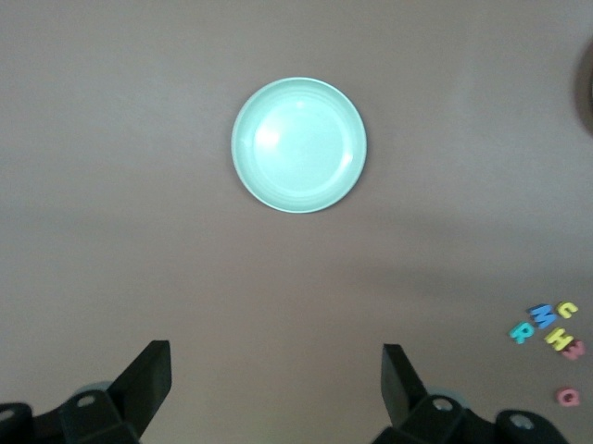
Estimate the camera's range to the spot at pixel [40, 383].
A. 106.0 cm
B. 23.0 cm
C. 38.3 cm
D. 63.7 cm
D
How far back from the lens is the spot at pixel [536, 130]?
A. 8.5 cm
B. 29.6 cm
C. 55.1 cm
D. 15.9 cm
C
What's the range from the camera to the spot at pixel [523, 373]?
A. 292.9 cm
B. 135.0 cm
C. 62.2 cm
C
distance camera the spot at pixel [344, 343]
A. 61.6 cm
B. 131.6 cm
A
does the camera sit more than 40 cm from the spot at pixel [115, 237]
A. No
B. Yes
B
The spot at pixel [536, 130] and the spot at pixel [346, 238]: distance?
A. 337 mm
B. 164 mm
A
